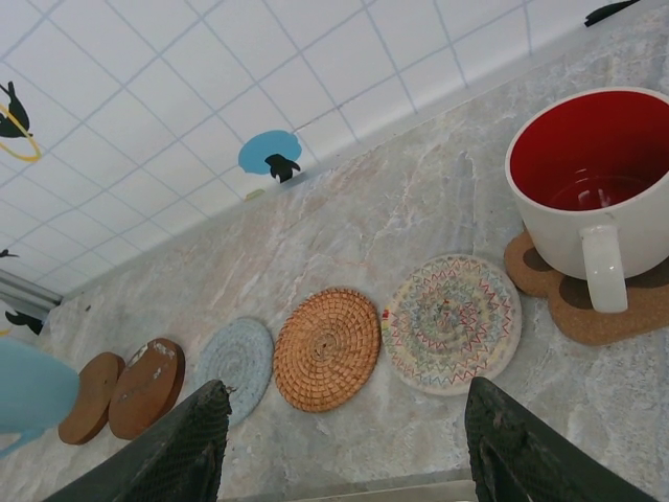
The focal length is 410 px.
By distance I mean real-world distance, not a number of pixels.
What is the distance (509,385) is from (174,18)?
43.3 cm

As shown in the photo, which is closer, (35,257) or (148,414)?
(148,414)

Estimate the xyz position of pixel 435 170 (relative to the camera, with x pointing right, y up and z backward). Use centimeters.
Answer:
(9.1, 7.6, -38.6)

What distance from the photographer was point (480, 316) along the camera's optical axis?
28.2 cm

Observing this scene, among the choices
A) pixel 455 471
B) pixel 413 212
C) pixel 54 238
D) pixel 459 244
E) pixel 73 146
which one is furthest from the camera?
pixel 54 238

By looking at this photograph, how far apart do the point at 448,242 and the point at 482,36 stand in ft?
0.755

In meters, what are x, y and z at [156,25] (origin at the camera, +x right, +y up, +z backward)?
(-0.180, 0.223, -0.399)

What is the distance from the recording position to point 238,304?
44.6 cm

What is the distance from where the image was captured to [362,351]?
32.3 centimetres

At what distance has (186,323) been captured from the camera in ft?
1.577

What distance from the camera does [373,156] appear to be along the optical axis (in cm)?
45.0

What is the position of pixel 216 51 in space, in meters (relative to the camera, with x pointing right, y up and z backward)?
(-0.126, 0.207, -0.421)

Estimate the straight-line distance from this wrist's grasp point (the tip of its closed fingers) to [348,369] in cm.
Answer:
23.3

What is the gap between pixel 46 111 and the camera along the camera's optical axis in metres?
0.471

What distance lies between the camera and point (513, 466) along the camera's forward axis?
0.070 m

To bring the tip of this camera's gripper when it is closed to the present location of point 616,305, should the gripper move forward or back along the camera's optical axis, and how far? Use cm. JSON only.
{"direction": "forward", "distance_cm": 10.6}

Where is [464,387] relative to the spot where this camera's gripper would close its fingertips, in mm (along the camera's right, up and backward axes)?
(79, -53, -168)

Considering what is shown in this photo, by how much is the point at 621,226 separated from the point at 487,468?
166 millimetres

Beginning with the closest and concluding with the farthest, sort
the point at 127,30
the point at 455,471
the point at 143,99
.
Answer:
the point at 455,471, the point at 127,30, the point at 143,99

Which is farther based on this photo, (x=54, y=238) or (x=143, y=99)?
(x=54, y=238)

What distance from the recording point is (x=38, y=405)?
1.246 ft

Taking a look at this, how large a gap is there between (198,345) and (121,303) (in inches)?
8.76

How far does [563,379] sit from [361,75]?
1.156 feet

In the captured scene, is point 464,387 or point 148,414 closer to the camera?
point 464,387

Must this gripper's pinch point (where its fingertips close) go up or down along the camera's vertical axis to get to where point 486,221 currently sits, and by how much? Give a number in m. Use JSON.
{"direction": "up", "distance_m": 0.059}

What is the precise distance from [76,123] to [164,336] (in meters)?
0.276

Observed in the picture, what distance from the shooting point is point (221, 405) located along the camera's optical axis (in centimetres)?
9.1
